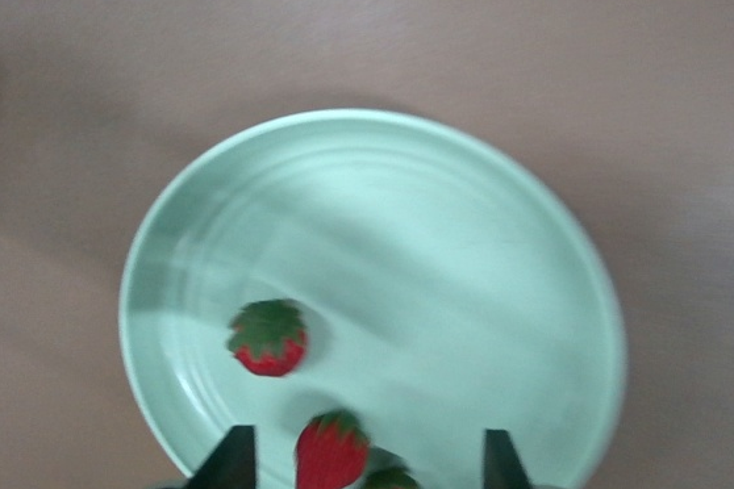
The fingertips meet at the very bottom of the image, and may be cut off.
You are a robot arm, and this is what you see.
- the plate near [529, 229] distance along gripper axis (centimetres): 2.9
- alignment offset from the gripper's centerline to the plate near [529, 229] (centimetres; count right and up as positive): (+5.7, +7.7)
